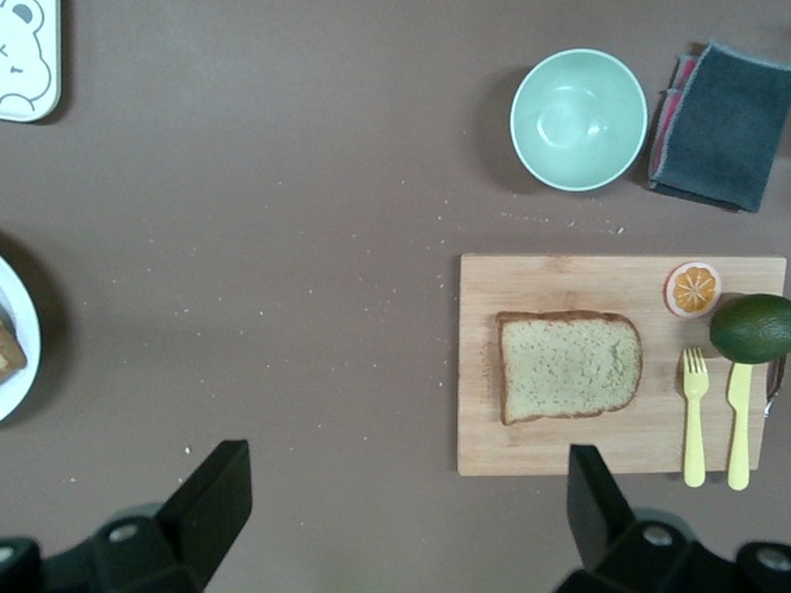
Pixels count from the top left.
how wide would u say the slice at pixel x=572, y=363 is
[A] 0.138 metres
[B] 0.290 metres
[A] 0.138 metres
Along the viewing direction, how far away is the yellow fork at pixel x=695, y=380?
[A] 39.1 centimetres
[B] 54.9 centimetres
[B] 54.9 centimetres
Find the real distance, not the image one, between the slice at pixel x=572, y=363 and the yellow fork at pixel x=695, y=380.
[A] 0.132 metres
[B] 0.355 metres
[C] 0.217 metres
[A] 0.132 metres
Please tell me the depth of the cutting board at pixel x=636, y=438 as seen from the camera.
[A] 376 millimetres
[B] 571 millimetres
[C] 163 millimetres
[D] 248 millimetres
[B] 571 millimetres
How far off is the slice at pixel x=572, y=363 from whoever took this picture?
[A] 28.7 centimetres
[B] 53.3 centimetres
[B] 53.3 centimetres
